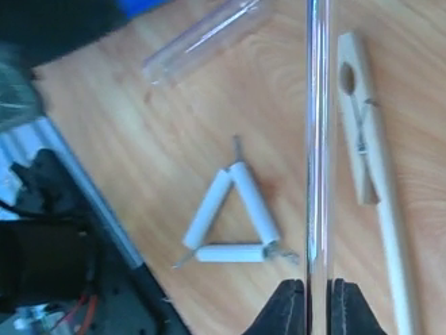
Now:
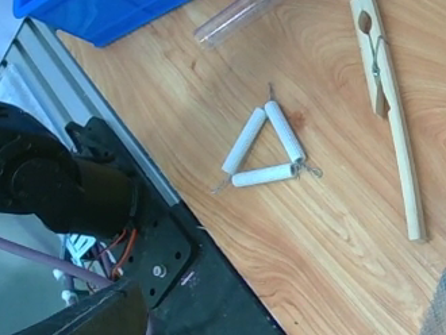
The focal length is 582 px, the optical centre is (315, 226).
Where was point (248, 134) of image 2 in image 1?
[212, 201]
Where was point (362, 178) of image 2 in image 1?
[348, 276]
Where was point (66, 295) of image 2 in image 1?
out of view
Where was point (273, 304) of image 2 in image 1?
out of view
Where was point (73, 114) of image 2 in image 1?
[24, 143]
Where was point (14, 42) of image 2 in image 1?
out of view
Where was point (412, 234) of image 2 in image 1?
out of view
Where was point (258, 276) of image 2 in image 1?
out of view
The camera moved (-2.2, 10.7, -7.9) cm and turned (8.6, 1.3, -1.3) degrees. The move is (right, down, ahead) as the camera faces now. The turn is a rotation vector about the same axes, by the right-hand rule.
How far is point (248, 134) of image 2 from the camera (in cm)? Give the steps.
In image 1: (212, 201)
Lens distortion: small
Corrected for the turn = (212, 201) rotated by (-8.6, -1.3, 1.3) degrees = (197, 286)
Parallax in y = 286 - 134 = 152 px
Pixels from centre = 286 - 226 = 60 px
Depth = (focal length * move down - pixels from centre * move ahead) / parallax = (582 * 10.7 - 60 * (-7.9)) / 152 = (6227.4 - (-474)) / 152 = 6701.4 / 152 = 44.1 cm
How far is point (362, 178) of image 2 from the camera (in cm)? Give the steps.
In image 1: (348, 276)
Lens distortion: small
Corrected for the turn = (348, 276) rotated by (-8.6, -1.3, 1.3) degrees = (333, 366)
Parallax in y = 366 - 178 = 188 px
Pixels from centre = 366 - 226 = 140 px
Depth = (focal length * move down - pixels from centre * move ahead) / parallax = (582 * 10.7 - 140 * (-7.9)) / 188 = (6227.4 - (-1106)) / 188 = 7333.4 / 188 = 39.0 cm
